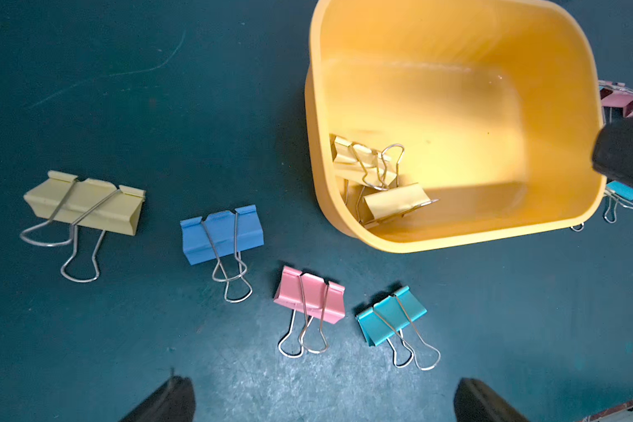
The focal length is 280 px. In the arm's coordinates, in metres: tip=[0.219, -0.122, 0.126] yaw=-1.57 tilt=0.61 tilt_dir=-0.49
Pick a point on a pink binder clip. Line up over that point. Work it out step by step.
Pink binder clip: at (305, 293)
Where the gripper would land: (275, 318)
Offset right in the image ≈ 0.019 m
Offset up in the image ≈ 0.018 m
Image right, in the arm's axes = (cos(yaw), sin(yaw)) = (cos(-1.57), sin(-1.57)) = (0.001, -1.000)
Image up, in the arm's axes = (-sin(yaw), cos(yaw)) = (1.000, 0.001)
Move = offset right · image right + offset up · image up = 0.019 · (0.001, -1.000) + 0.018 · (1.000, 0.001) = (0.018, -0.019) m
Goal = tip + move = (0.219, -0.122) + (0.018, -0.019) = (0.237, -0.141) m
Distance to move = √(0.018² + (-0.019)²) = 0.026 m
Lined up to begin with (within 0.02 m)? 0.026 ≥ 0.02, so no
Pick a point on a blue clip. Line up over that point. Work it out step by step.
Blue clip: at (219, 222)
Where the gripper would land: (275, 318)
Offset right in the image ≈ -0.040 m
Offset up in the image ≈ 0.066 m
Image right, in the arm's axes = (cos(yaw), sin(yaw)) = (cos(-1.57), sin(-1.57)) = (0.001, -1.000)
Image up, in the arm's axes = (-sin(yaw), cos(yaw)) = (1.000, 0.001)
Move = offset right · image right + offset up · image up = -0.040 · (0.001, -1.000) + 0.066 · (1.000, 0.001) = (0.066, 0.040) m
Goal = tip + move = (0.219, -0.122) + (0.066, 0.040) = (0.285, -0.082) m
Distance to move = √(0.066² + 0.040²) = 0.077 m
Lined up to begin with (within 0.02 m)? 0.077 ≥ 0.02, so no
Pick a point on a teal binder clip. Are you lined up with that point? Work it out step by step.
Teal binder clip: at (383, 319)
Where the gripper would land: (275, 318)
Offset right in the image ≈ 0.083 m
Offset up in the image ≈ -0.004 m
Image right, in the arm's axes = (cos(yaw), sin(yaw)) = (cos(-1.57), sin(-1.57)) = (0.001, -1.000)
Image up, in the arm's axes = (-sin(yaw), cos(yaw)) = (1.000, 0.001)
Move = offset right · image right + offset up · image up = 0.083 · (0.001, -1.000) + (-0.004) · (1.000, 0.001) = (-0.004, -0.083) m
Goal = tip + move = (0.219, -0.122) + (-0.004, -0.083) = (0.215, -0.205) m
Distance to move = √((-0.004)² + (-0.083)²) = 0.083 m
Lined up (within 0.02 m)? 0.083 ≥ 0.02, so no
